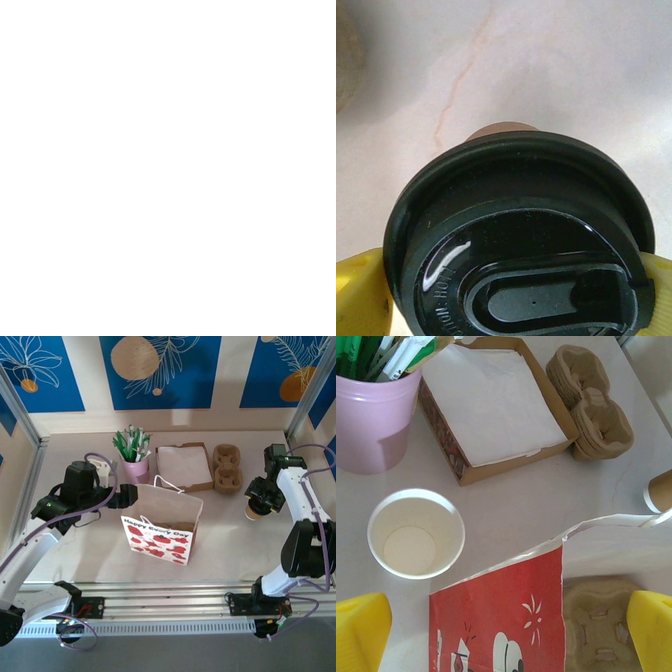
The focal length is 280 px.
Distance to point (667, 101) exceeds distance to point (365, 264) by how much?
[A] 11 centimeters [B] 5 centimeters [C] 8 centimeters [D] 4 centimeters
A

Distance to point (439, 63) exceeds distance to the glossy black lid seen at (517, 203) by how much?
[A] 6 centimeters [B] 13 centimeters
B

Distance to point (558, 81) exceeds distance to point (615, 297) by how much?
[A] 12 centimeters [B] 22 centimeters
A

